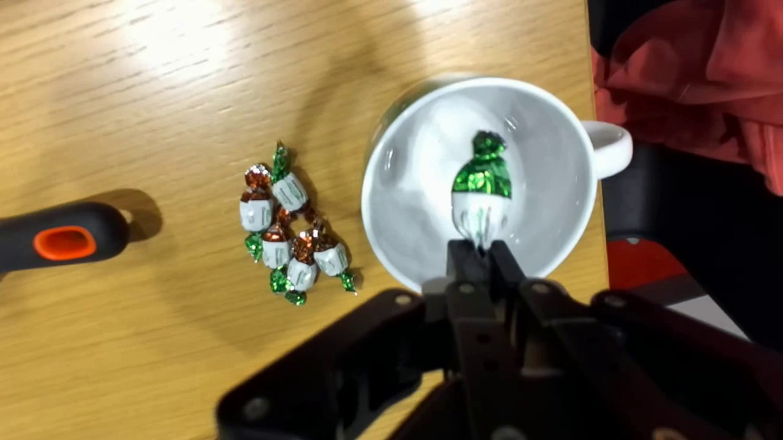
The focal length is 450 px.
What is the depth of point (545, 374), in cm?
9.6
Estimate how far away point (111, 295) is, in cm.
31.8
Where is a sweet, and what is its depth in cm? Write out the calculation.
Pixel: (483, 186)
Opposite edges: (452, 182), (511, 195)
Size in the image = √((511 - 452)² + (195 - 182)²) = 60 px
Actual size ≈ 2.4 cm
Distance from the camera = focal length · actual size / size in the image = 450 · 2.4 / 60 = 18.0 cm
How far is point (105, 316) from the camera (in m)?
0.32
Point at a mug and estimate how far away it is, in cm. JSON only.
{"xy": [404, 201], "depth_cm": 27.1}
